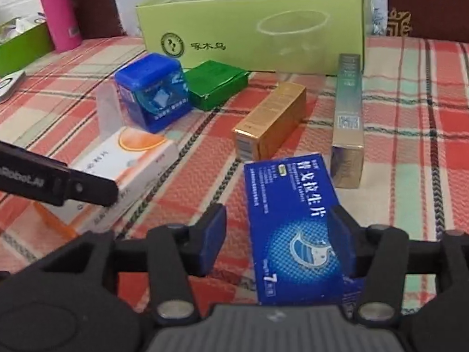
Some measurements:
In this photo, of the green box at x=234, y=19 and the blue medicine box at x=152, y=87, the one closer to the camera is the blue medicine box.
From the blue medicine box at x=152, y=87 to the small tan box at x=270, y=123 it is 12 cm.
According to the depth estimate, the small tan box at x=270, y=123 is 26 cm from the camera.
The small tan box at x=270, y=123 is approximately 4 cm in width.
